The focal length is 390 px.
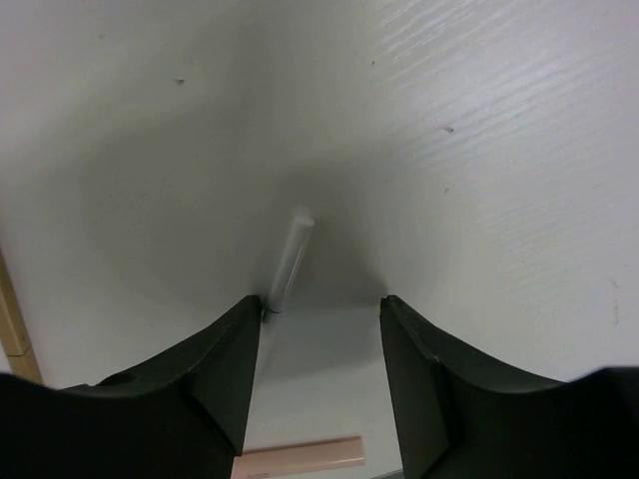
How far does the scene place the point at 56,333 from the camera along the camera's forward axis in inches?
6.00

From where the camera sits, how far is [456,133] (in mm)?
116

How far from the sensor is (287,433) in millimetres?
203

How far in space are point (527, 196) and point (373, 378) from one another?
0.104 meters

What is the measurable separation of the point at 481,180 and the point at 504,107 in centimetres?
2.3

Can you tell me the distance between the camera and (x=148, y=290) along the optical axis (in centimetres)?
14.3

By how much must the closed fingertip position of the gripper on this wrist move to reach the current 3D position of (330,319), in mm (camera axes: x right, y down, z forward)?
(4, 8, 8)

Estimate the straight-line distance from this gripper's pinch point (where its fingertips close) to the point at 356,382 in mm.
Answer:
56

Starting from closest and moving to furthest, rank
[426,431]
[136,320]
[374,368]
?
[426,431], [136,320], [374,368]

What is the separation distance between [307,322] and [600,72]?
0.126 metres

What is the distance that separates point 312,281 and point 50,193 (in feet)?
0.290

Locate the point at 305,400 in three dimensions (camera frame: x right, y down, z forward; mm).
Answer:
(-10, 75, 187)

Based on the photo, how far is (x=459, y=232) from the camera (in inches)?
5.37

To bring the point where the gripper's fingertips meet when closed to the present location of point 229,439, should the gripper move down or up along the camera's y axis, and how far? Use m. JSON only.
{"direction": "down", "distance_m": 0.027}

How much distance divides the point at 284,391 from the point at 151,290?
0.078 m

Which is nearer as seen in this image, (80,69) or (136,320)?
(80,69)

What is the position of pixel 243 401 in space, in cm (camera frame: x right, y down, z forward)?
(-2.4, 4.6, 11.3)

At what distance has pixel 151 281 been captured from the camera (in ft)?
0.461

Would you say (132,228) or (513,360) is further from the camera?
(513,360)

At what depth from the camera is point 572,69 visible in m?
0.107

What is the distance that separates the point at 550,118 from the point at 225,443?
0.126 metres

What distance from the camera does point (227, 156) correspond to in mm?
116

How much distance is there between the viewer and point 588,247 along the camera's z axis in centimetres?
14.4

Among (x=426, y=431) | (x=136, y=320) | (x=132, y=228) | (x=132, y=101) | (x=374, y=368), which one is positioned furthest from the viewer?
(x=374, y=368)

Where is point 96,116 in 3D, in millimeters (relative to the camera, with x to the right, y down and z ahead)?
(-63, -35, 107)

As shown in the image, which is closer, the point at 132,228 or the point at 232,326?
the point at 232,326

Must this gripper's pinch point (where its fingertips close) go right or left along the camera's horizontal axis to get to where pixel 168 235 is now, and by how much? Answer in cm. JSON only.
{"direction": "left", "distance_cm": 5.0}
